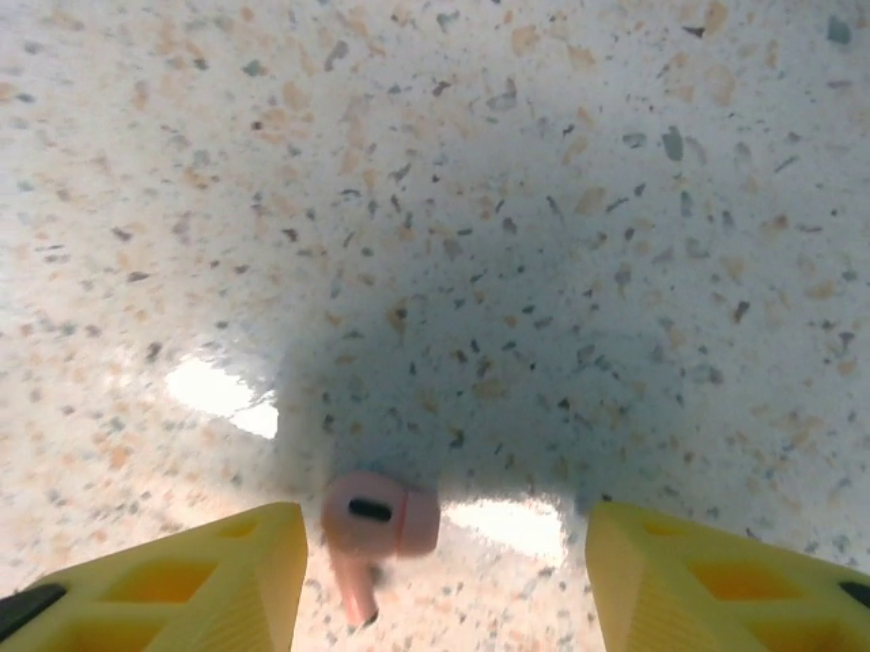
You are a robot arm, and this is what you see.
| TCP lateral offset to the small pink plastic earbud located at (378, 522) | 12 millimetres left |
